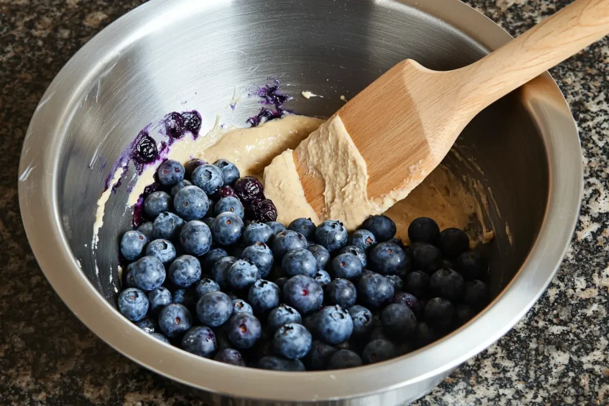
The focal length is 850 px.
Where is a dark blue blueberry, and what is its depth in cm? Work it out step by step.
Position in the image: (280, 364)
Endpoints: (258, 361), (304, 367)
Size in pixels = sqrt((304 - 258)^2 + (367 - 361)^2) = 46 px
True size: about 1.8 cm
Distance from the camera = focal length * true size / size in pixels = 850 * 1.8 / 46 = 33.3 cm
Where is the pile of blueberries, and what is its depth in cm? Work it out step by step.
Position in the image: (288, 278)
Endpoints: (121, 254), (483, 305)
Size in pixels = sqrt((483 - 121)^2 + (305 - 254)^2) = 366 px
True size: about 15.8 cm
Distance from the camera = focal length * true size / size in pixels = 850 * 15.8 / 366 = 36.7 cm
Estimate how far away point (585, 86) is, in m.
0.450
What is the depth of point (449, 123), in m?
0.368
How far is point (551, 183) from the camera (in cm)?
33.2
